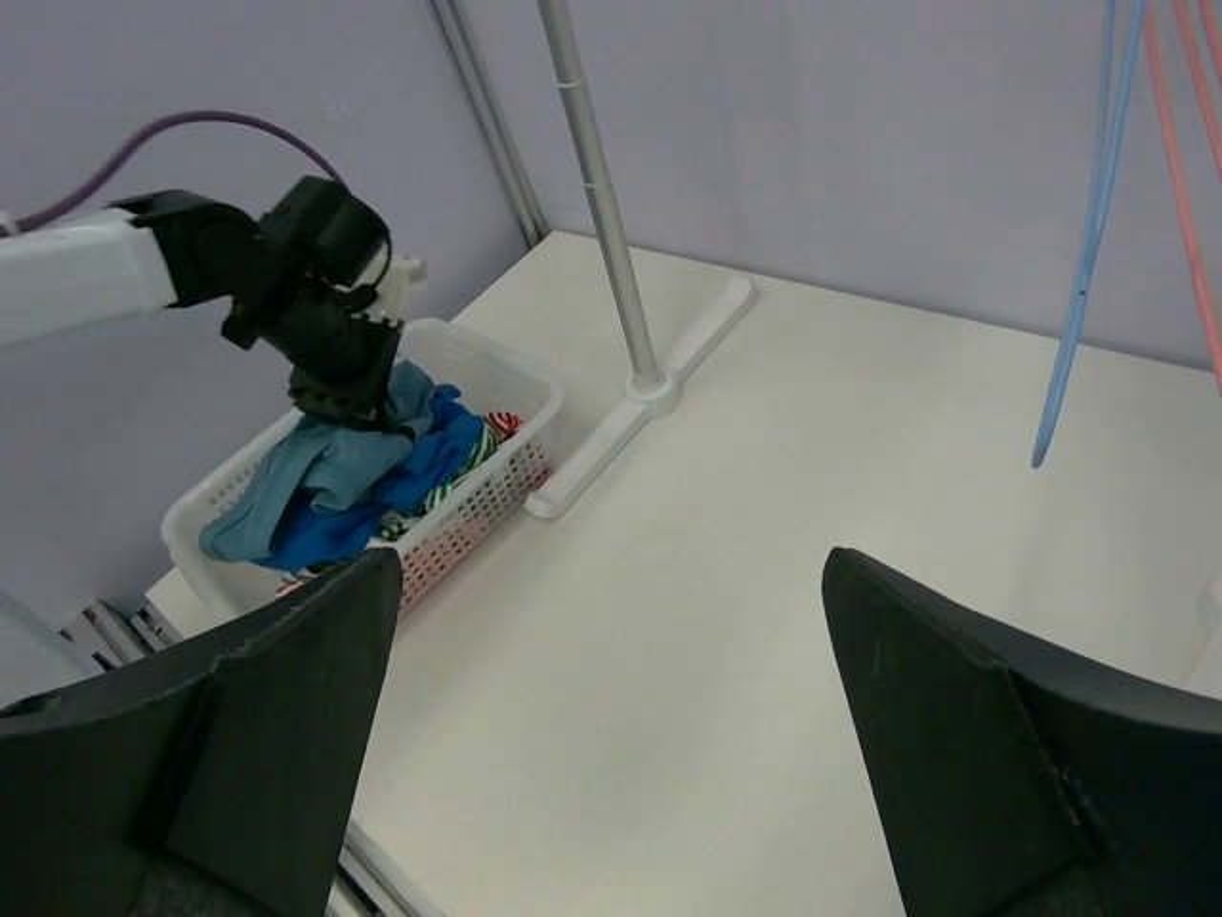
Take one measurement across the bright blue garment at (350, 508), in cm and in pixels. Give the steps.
Actual span: about 20.7 cm
Edge pixels: (273, 569), (470, 415)
Span in pixels = sqrt((470 - 273)^2 + (569 - 415)^2) = 250 px
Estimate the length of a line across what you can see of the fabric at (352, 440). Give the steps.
Actual span: about 23.4 cm
Edge pixels: (221, 559), (425, 375)
Span in pixels = sqrt((425 - 221)^2 + (559 - 375)^2) = 275 px
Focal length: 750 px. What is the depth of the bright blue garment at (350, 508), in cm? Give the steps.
Depth = focal length * actual span / span in pixels = 750 * 20.7 / 250 = 62.1 cm
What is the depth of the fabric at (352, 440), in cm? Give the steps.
Depth = focal length * actual span / span in pixels = 750 * 23.4 / 275 = 63.8 cm
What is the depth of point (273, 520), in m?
0.598
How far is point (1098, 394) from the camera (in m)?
0.651
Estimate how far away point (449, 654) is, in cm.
64.9
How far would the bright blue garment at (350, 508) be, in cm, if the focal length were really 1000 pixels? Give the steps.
Depth = focal length * actual span / span in pixels = 1000 * 20.7 / 250 = 82.8 cm
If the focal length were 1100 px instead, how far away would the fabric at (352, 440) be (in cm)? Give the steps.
Depth = focal length * actual span / span in pixels = 1100 * 23.4 / 275 = 93.6 cm
